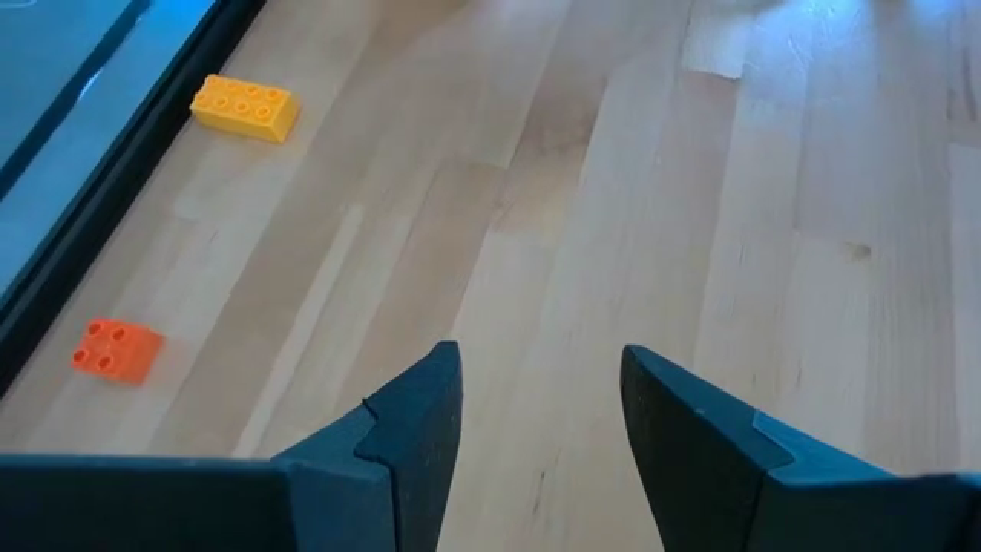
If I nudge the small orange-red block seen at (117,350) horizontally to decrease its separation from the gripper, does it move left or right?
right

Counting pixel rows from the top of the image, which of the small orange-red block seen at (117,350) or the yellow block seen at (242,108) has the lower row index?
the yellow block

From the camera's view, does the yellow block seen at (242,108) add to the count of things on the gripper's right side?
no

